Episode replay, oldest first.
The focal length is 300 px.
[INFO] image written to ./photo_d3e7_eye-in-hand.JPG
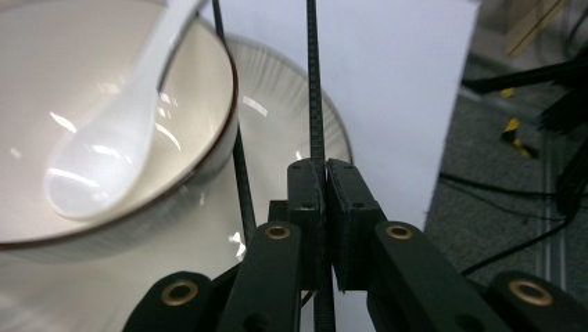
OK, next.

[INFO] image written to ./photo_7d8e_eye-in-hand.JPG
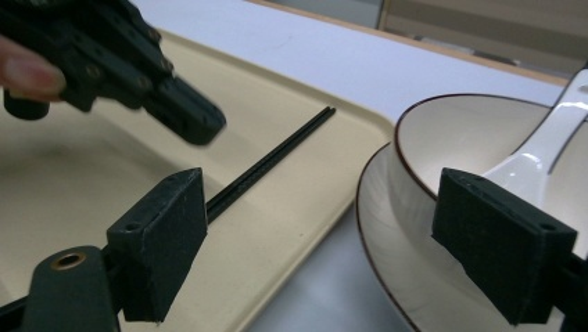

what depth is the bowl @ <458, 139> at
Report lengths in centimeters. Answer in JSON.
{"value_cm": 17.1}
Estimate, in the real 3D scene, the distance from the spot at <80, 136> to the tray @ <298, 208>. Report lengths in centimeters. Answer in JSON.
{"value_cm": 18.4}
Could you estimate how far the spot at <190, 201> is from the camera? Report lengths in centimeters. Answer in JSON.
{"value_cm": 8.6}
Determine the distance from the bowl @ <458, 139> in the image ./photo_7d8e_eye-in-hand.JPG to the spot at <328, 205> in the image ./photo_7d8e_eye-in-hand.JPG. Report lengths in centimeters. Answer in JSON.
{"value_cm": 8.4}
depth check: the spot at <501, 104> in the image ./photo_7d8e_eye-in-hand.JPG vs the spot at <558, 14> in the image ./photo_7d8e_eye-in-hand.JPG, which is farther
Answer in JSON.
{"value": "spot at <558, 14> in the image ./photo_7d8e_eye-in-hand.JPG"}
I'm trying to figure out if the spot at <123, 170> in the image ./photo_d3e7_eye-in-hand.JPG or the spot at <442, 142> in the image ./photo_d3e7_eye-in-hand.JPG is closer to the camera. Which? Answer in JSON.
{"value": "spot at <123, 170> in the image ./photo_d3e7_eye-in-hand.JPG"}
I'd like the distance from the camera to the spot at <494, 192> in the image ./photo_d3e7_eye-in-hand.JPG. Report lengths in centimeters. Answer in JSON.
{"value_cm": 95.4}
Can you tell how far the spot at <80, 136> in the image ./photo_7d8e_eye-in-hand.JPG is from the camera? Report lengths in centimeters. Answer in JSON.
{"value_cm": 23.5}
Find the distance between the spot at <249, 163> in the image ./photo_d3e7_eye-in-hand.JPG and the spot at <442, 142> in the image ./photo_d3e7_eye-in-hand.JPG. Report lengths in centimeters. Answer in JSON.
{"value_cm": 12.9}
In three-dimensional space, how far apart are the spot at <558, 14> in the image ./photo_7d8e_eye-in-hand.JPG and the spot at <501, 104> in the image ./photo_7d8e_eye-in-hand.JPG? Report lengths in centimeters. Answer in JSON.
{"value_cm": 125.2}
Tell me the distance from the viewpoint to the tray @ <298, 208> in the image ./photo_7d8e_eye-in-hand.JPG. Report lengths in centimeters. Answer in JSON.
{"value_cm": 18.7}
